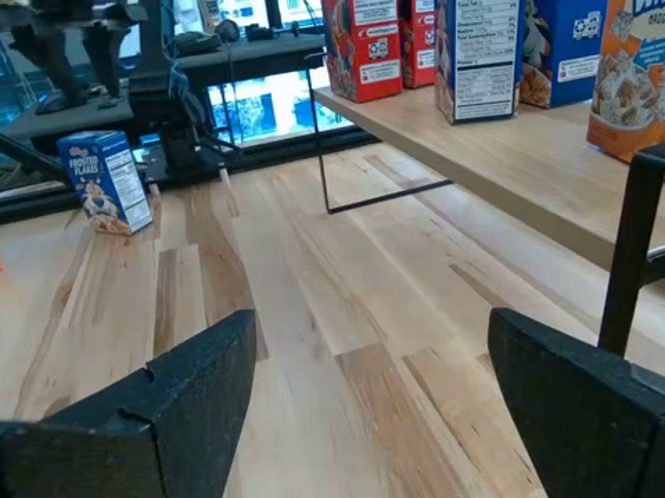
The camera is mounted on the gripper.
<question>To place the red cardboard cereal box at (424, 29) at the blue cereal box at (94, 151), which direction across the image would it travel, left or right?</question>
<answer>Left</answer>
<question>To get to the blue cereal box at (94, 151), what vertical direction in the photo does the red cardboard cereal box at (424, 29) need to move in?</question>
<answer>Down</answer>
